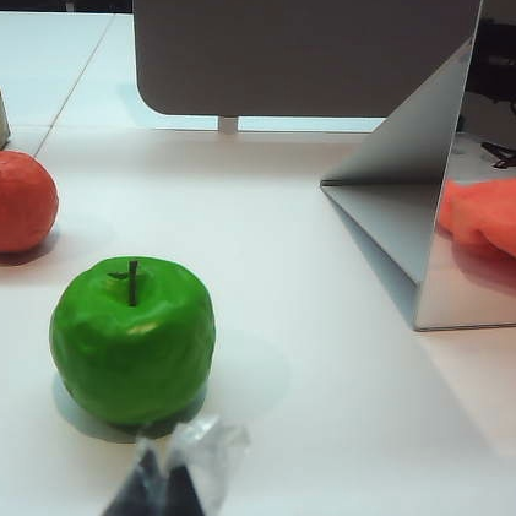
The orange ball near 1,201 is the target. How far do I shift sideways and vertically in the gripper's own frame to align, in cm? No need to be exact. You'd move 13cm left and 7cm down.
